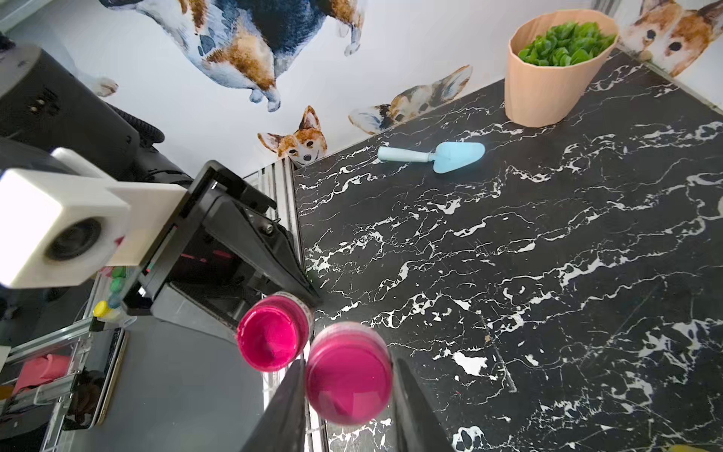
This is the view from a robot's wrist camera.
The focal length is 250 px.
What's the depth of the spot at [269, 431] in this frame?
I'd say 6.0 centimeters.
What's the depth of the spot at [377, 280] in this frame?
I'd say 43.3 centimeters.
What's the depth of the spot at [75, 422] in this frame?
I'd say 47.4 centimeters.
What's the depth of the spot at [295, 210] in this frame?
I'd say 55.4 centimeters.
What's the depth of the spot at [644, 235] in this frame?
I'd say 34.2 centimeters.
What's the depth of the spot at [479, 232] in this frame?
I'd say 41.4 centimeters.
